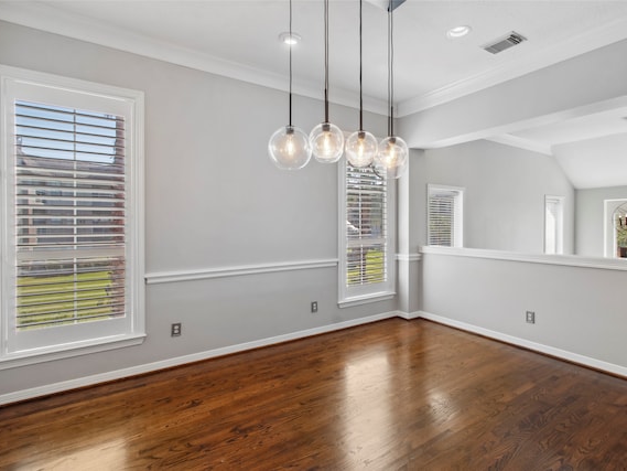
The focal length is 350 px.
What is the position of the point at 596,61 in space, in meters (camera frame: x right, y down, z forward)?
(2.35, -1.44, 2.76)

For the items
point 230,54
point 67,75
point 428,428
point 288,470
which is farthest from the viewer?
point 230,54

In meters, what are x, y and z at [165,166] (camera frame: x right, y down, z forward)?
(-1.33, -0.63, 3.18)

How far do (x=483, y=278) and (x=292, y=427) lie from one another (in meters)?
2.95

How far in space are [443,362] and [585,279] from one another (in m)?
1.56

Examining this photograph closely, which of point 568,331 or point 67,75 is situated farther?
point 568,331

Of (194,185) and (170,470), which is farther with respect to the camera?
(194,185)

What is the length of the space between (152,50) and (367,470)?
3564 millimetres

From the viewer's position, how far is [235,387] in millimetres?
2867

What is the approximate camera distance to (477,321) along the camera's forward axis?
13.6ft

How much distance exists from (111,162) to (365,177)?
2.79 metres

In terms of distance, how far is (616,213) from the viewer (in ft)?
23.1

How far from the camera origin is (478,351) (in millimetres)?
3584

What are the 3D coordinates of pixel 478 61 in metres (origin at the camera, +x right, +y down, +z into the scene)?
(1.61, -1.69, 3.29)

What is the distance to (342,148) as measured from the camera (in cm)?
212

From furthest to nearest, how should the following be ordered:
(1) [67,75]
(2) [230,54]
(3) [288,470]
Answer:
(2) [230,54], (1) [67,75], (3) [288,470]

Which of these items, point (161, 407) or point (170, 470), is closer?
point (170, 470)

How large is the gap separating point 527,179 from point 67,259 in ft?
23.4

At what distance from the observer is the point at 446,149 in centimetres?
518

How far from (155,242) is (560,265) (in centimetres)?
391

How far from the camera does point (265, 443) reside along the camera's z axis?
2.13 meters

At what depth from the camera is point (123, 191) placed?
301 centimetres

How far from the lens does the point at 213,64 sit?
3359 millimetres
